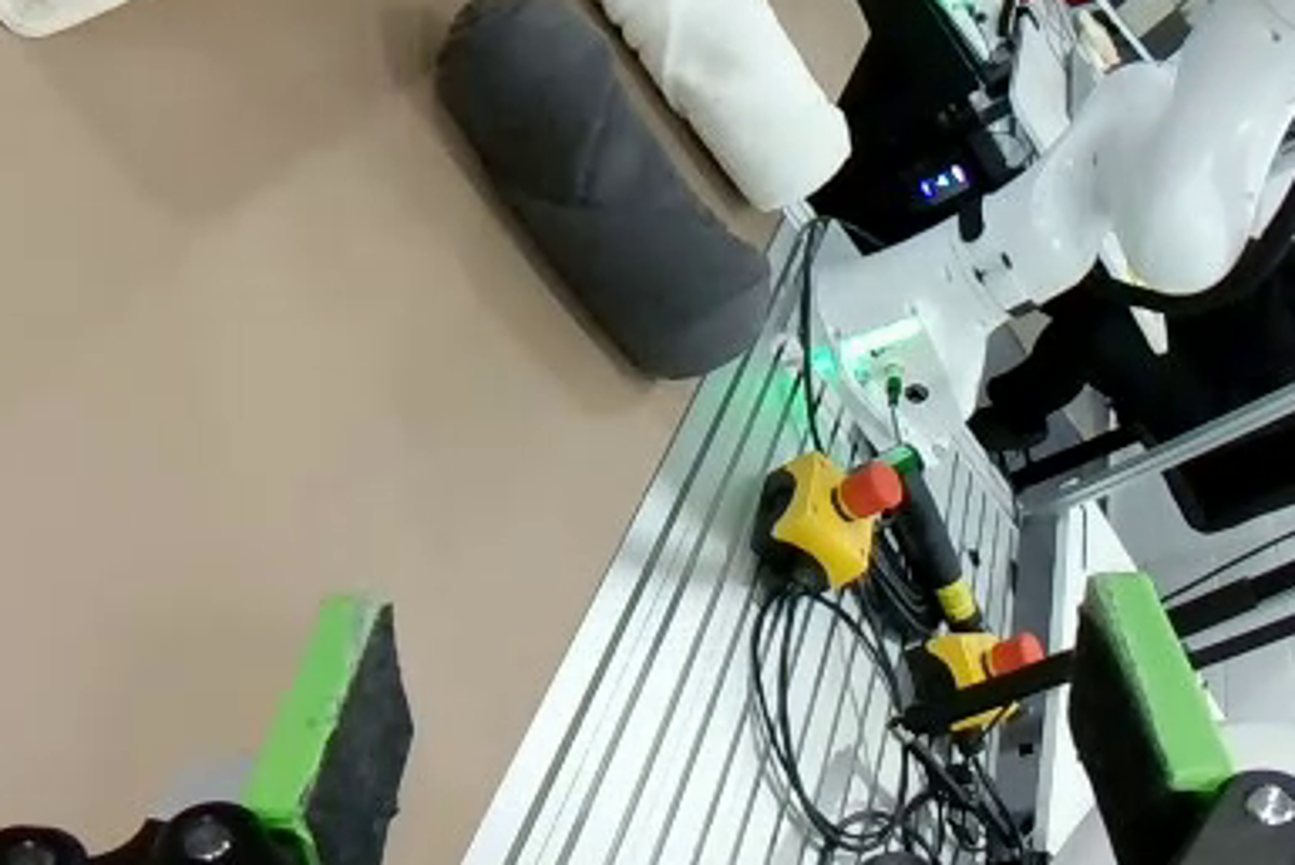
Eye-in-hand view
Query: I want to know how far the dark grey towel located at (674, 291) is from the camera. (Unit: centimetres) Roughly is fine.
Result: ~57 cm.
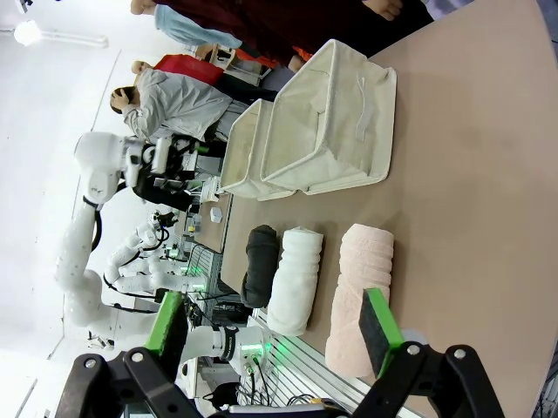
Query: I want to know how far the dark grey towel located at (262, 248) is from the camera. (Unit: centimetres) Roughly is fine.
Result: ~78 cm.
